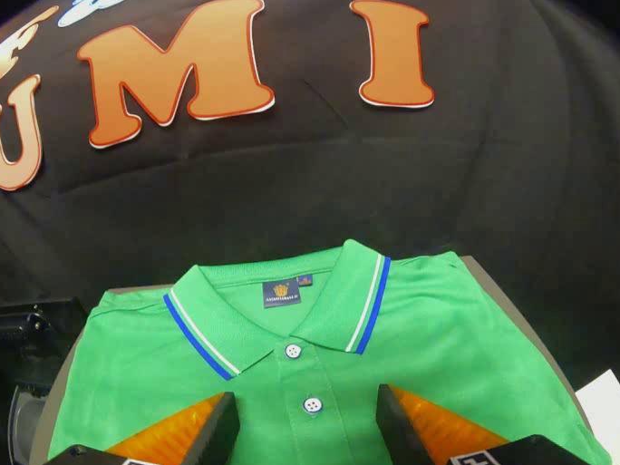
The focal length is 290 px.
the point at (314,64) range from camera ... 0.471m.
estimated depth of the point at (548,203) ... 0.690m.
the point at (67,265) observed depth ... 0.584m.
the point at (76,148) depth estimate ... 0.450m.
range the point at (256,225) to the point at (548,203) ... 0.880m.
